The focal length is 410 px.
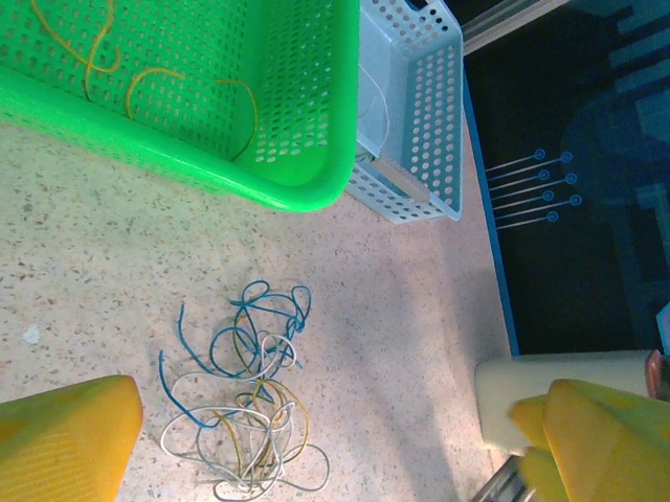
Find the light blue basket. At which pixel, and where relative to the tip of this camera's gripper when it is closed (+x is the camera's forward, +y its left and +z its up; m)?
(429, 115), offset (0.426, -0.120, 0.207)

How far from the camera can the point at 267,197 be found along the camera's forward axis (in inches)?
9.00

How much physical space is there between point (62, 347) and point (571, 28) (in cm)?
80.7

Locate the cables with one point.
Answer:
[245,403]

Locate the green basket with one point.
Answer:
(209,146)

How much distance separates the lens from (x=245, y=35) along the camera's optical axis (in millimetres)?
361

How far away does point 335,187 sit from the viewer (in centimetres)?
27.2

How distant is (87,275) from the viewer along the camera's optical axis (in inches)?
9.52

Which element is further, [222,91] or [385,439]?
[385,439]

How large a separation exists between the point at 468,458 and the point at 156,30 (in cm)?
57.1

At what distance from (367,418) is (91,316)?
0.877 feet

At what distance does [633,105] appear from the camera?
23.84 inches

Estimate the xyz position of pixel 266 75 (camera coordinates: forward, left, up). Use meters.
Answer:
(0.352, 0.059, 0.152)

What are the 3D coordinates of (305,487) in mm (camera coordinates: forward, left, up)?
(328, 24, -193)

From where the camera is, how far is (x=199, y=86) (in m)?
0.317

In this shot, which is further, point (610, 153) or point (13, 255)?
point (610, 153)

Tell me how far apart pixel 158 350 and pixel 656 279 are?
26.53 inches

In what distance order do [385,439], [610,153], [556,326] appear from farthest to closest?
1. [556,326]
2. [610,153]
3. [385,439]

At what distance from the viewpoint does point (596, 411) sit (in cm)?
7.6

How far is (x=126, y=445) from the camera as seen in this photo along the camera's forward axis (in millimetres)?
89
